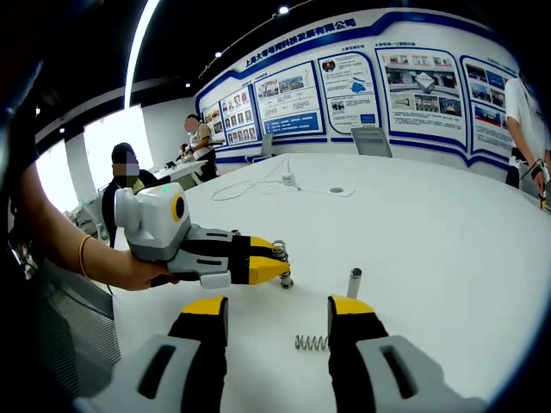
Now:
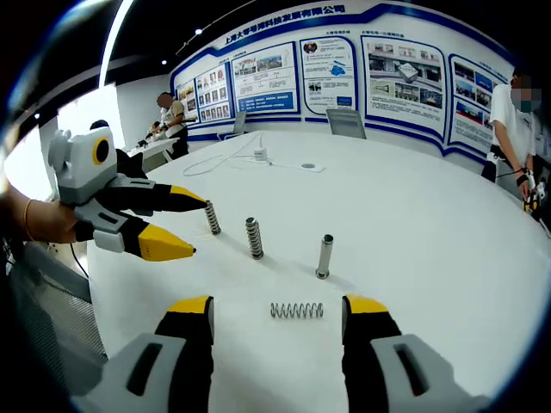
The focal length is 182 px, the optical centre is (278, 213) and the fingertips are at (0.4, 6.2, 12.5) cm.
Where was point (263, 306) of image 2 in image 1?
[289, 338]
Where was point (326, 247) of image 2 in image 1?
[354, 281]
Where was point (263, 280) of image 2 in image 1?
[291, 311]
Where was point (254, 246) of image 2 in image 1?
[283, 277]
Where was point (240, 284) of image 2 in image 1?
[268, 315]
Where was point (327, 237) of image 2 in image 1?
[356, 270]
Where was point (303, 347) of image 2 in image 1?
[325, 378]
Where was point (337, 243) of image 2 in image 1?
[366, 273]
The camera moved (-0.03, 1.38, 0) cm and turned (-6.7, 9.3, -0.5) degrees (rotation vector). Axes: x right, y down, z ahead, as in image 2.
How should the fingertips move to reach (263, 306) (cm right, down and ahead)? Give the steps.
Same point in image 1: (289, 338)
Lens distortion: too large to triangulate
Depth ≈ 17.3 cm
Right of the camera ≈ -1.6 cm
Down from the camera ≈ 9.9 cm
Offset = (right, down, depth) - fingertips = (-1.6, 9.9, 17.3) - (0.4, 6.2, 12.5) = (-2.0, 3.7, 4.8) cm
Would the fingertips close on that exact spot? no
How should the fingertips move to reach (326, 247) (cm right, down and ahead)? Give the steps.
Same point in image 1: (354, 281)
Lens distortion: too large to triangulate
Depth ≈ 17.0 cm
Right of the camera ≈ 4.7 cm
Down from the camera ≈ 3.3 cm
Offset = (right, down, depth) - fingertips = (4.7, 3.3, 17.0) - (0.4, 6.2, 12.5) = (4.3, -2.9, 4.5) cm
Would the fingertips close on that exact spot? no
